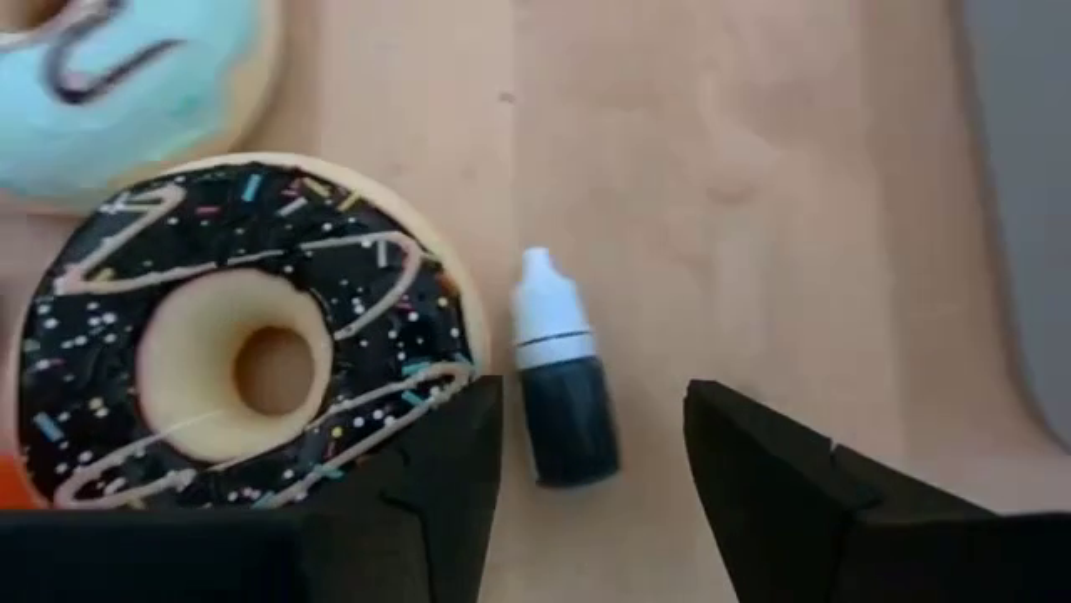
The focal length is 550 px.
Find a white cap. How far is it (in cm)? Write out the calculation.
Pixel: (553, 327)
Edge pixels: (514, 311), (579, 298)
Span in pixels = √((579 − 514)² + (311 − 298)²) = 66 px
Actual span ≈ 1.4 cm
Depth = focal length × actual span ÷ span in pixels = 550 × 1.4 ÷ 66 = 11.7 cm
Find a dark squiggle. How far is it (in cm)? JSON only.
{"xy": [76, 94], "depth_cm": 9.4}
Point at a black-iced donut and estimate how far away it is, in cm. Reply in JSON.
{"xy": [243, 216], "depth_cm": 9.3}
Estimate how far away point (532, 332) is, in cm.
10.8
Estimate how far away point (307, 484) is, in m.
0.087
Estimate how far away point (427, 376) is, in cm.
9.2
